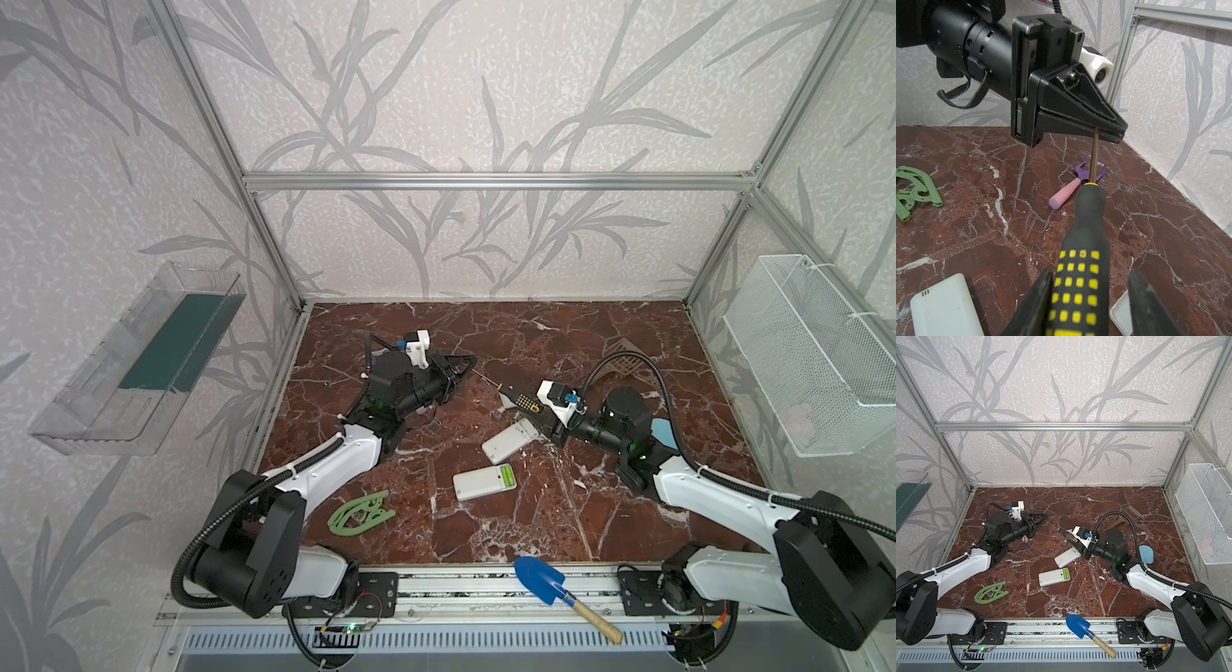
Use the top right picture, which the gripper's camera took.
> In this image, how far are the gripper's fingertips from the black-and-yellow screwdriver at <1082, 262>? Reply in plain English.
Straight-line range from the fingertips to the black-and-yellow screwdriver at <1082, 262>: 24mm.
